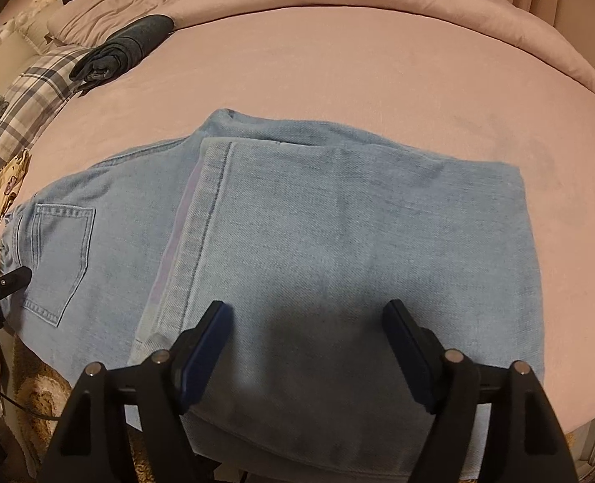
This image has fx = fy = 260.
Input: Determine whether the spot at 488,276 is positioned at a distance of less than 6 cm from the camera. Write 1 for yes and 0 for no.
Output: 0
Input: Determine whether the spot at 91,266 is positioned at a distance of less than 30 cm from the camera. Write 1 for yes and 0 for no.
Output: 1
Input: Determine whether the spot at 383,335 is positioned at a distance of less than 20 cm from the camera. Write 1 for yes and 0 for no.
Output: 1
Input: Determine whether the spot at 485,270 is positioned at a distance of less than 27 cm from the camera. Write 1 for yes and 0 for no.
Output: 1
Input: Determine whether the spot at 114,271 is positioned at a distance of less than 20 cm from the camera. Write 1 for yes and 0 for no.
Output: 1
Input: Determine whether the spot at 375,428 is positioned at a distance of less than 6 cm from the camera. Write 1 for yes and 0 for no.
Output: 0
Input: Give me the depth of the spot at 327,120.
Output: roughly 17.7 cm
